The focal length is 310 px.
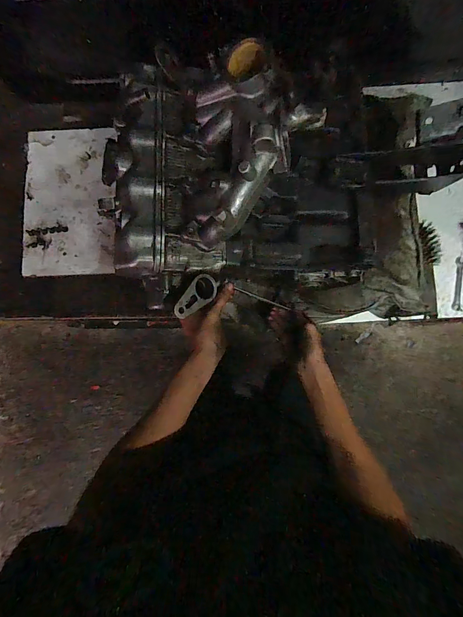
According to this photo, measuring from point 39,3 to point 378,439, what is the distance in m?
1.673

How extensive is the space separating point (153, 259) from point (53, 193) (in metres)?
0.457

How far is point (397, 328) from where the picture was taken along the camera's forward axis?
4.266ft

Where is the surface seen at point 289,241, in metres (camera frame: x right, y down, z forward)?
(0.088, -0.108, 0.478)

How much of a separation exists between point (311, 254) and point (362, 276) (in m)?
0.086

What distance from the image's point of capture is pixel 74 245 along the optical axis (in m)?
0.676

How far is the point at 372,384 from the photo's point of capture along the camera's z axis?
1.323 metres

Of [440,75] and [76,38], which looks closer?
[76,38]

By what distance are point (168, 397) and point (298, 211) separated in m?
0.341

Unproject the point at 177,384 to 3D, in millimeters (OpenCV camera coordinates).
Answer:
(-81, 108, 456)

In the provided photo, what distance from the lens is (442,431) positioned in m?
1.311

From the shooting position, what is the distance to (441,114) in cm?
40.4

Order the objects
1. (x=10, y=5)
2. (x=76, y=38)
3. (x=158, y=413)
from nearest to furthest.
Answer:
(x=158, y=413) < (x=10, y=5) < (x=76, y=38)

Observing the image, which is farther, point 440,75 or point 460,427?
point 460,427

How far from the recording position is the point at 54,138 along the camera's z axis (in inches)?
26.89

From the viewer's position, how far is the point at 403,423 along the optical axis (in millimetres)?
1331

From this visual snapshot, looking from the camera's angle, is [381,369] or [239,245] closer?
[239,245]

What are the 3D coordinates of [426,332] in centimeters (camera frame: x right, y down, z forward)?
(77.8, 8.5, 129.5)

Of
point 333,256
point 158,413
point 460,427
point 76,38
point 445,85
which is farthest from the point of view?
point 460,427

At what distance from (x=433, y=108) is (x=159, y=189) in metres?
0.384

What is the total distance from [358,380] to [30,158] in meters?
1.353

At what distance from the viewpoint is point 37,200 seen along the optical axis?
2.199ft

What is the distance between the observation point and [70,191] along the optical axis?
2.234ft
